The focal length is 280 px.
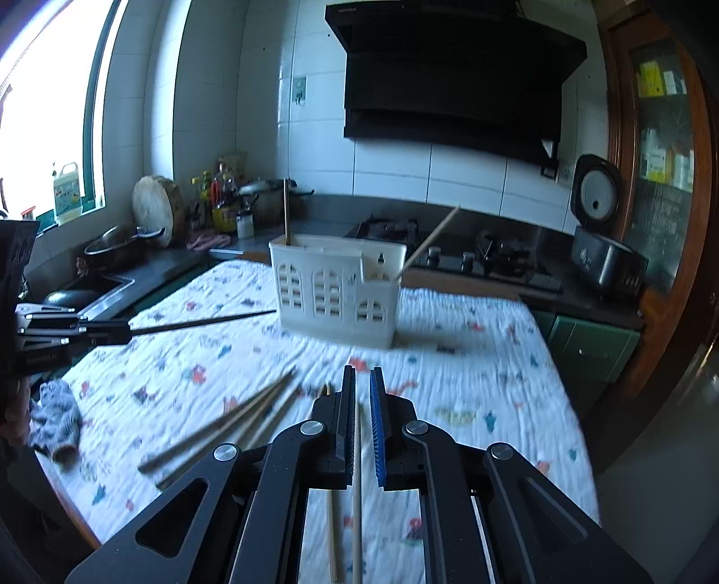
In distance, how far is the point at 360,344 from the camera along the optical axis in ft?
1.353

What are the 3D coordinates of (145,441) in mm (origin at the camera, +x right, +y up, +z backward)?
(-248, -159, -223)

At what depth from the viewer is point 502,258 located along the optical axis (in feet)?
2.728

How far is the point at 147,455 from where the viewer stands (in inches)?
8.20

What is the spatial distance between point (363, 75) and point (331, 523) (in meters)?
1.276

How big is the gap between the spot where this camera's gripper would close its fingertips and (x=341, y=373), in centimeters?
23.5

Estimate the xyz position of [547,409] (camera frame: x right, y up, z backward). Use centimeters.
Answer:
(25.4, -13.9, -29.0)

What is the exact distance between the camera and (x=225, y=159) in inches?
43.21

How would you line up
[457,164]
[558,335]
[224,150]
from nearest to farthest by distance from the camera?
[558,335], [457,164], [224,150]

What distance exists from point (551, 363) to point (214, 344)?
0.556m

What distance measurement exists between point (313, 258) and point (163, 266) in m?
0.686

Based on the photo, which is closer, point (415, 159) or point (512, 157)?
point (512, 157)

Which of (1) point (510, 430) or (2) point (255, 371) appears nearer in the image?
(1) point (510, 430)

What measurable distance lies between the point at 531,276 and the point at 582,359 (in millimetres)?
323

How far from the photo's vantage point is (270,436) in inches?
10.35

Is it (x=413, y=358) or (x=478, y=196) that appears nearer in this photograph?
(x=413, y=358)

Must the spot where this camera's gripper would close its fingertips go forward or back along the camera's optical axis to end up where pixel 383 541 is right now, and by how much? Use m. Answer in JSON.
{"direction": "forward", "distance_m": 0.040}

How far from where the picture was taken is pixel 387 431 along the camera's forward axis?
3.02 inches

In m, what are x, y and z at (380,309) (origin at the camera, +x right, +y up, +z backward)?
(0.031, -0.005, -0.381)

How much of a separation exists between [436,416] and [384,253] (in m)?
0.236

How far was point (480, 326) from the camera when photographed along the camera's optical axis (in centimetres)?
47.4

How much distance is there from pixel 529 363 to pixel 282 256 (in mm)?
419

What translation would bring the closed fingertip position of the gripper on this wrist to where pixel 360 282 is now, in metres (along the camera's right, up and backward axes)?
(0.002, 0.067, -0.236)

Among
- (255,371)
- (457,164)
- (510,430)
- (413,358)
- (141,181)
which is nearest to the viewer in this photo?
(510,430)

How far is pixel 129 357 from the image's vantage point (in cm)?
34.0

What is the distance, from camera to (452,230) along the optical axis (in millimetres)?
1110

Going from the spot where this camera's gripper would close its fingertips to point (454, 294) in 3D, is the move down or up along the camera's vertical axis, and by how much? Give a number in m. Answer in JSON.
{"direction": "up", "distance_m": 0.064}
